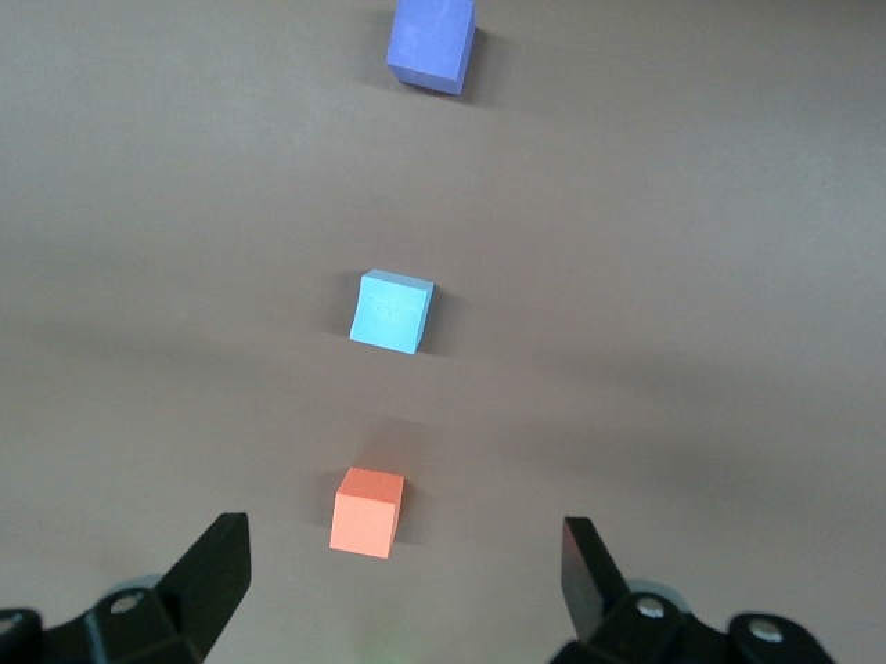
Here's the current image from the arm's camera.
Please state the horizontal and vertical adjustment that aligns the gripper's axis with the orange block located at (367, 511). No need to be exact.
To line the gripper up with the orange block located at (367, 511) in its own frame, it should move 0.06 m to the left and 0.16 m down.
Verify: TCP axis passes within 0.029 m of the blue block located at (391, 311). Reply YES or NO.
NO
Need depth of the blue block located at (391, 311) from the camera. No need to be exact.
Around 0.48 m.
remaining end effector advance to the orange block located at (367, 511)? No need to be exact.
0.35 m.
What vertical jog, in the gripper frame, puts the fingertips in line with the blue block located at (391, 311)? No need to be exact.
The up/down move of the end effector in its own frame that lines it up with the blue block located at (391, 311) is 0.04 m up.
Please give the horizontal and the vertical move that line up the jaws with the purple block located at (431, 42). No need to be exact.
The offset is 0.00 m to the right and 0.26 m up.
